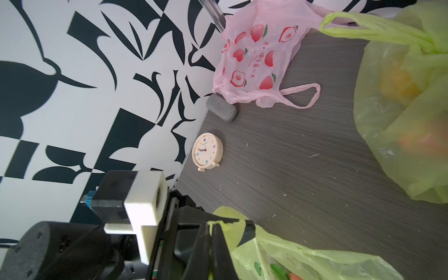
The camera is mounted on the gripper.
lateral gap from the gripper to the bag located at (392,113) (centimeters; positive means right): 31
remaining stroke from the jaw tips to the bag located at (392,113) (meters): 0.21
